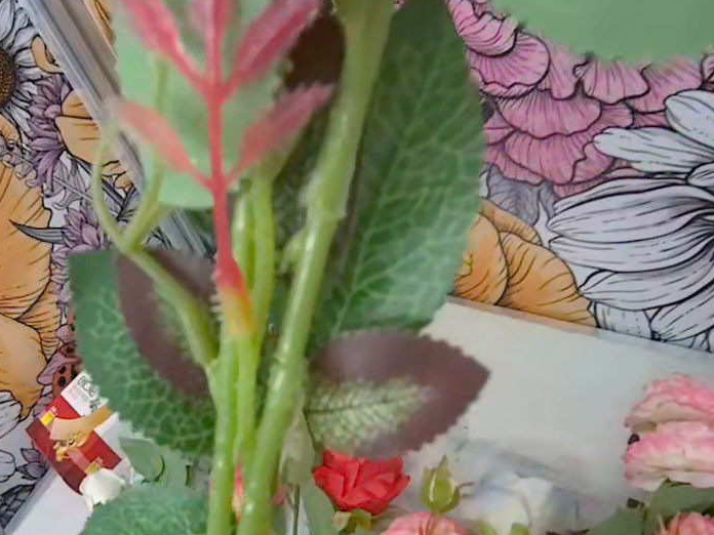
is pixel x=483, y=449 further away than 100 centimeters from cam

no

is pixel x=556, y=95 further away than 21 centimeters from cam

yes

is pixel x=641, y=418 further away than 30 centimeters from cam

yes

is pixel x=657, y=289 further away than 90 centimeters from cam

no

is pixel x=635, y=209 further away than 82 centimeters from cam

no

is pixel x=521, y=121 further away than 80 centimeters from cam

no

